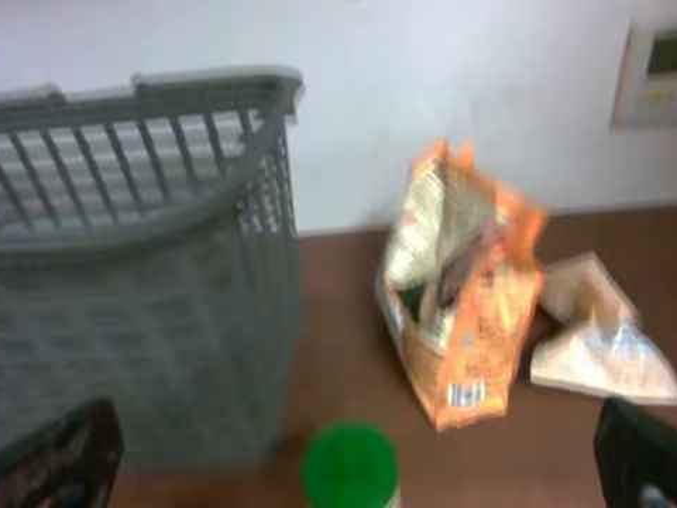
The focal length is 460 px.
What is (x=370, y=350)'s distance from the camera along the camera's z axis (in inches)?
19.92

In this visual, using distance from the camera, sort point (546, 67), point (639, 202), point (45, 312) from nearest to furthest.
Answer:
1. point (45, 312)
2. point (546, 67)
3. point (639, 202)

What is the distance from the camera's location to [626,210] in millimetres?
667

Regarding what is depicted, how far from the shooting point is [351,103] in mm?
617

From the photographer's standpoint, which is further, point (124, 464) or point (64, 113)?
point (64, 113)

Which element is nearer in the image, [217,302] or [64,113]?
[217,302]

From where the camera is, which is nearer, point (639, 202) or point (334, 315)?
point (334, 315)

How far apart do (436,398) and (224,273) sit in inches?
8.97

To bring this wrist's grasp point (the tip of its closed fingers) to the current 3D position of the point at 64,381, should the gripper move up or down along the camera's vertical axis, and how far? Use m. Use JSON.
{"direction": "down", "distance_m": 0.051}

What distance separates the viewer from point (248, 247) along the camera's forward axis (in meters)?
0.310

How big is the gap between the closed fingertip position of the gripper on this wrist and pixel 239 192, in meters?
0.178

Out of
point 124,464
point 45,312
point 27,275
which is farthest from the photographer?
point 124,464

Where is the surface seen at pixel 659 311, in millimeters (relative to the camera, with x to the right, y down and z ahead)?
(360, 64, 491)

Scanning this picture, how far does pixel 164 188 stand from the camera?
1.692 feet

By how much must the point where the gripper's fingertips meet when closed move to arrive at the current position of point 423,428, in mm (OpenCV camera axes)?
(74, 125, 321)

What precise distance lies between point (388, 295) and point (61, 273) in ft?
0.964

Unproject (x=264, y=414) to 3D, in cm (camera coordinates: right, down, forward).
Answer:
(-6.2, 13.6, 39.1)

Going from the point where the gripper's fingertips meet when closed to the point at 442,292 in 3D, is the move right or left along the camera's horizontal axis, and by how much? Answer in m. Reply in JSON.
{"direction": "right", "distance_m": 0.085}

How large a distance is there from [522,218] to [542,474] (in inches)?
8.33

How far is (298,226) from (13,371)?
0.460 meters

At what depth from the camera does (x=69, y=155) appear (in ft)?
1.670

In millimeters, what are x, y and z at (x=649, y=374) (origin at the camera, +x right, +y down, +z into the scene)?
(274, 106, 386)

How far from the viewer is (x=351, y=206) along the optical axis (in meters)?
0.705

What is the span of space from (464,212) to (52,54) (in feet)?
1.853

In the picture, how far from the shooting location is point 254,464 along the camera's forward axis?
0.410 metres

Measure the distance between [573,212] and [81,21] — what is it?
0.724 metres

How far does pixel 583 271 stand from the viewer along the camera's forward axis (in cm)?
45.2
